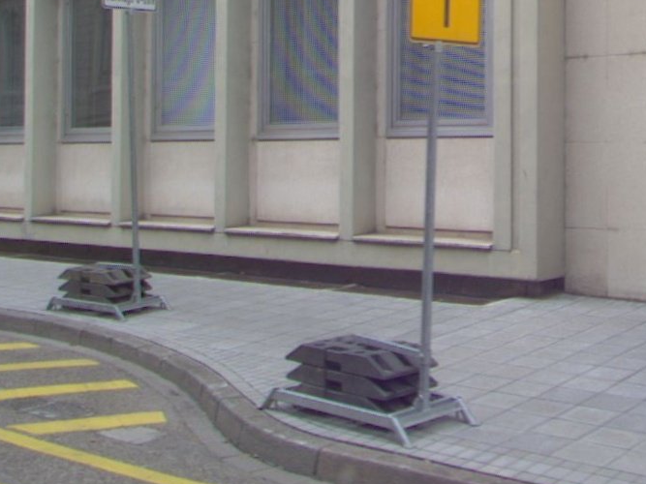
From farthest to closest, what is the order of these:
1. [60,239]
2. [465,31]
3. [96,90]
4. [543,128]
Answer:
[96,90], [60,239], [543,128], [465,31]

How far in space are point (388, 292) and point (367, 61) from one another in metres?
2.40

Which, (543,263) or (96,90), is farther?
(96,90)

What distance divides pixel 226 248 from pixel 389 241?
2.46 metres

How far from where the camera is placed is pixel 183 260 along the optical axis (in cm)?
1240

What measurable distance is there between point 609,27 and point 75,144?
8166mm

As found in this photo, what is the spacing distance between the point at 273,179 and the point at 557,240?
12.5 ft

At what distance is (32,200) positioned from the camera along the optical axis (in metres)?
14.2

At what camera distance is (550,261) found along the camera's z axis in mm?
8865

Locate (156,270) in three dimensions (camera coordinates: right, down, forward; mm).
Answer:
(-1917, 304, 11948)

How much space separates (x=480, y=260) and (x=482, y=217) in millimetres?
563

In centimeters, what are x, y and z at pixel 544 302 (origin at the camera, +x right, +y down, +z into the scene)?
(205, 55, 870)

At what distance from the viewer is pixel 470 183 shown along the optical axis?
9.43 metres

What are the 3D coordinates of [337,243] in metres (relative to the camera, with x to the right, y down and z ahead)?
(0.19, 0.01, 10.35)

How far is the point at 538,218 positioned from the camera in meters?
8.70

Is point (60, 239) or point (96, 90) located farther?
point (96, 90)

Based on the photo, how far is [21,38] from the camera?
52.7ft

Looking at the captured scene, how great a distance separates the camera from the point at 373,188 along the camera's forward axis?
10345 millimetres

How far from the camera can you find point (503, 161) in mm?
8887

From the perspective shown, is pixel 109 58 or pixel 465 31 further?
pixel 109 58

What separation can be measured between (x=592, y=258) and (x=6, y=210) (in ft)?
31.3

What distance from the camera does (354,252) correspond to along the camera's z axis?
10.2 m

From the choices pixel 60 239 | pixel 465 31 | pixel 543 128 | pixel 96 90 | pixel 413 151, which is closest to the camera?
pixel 465 31
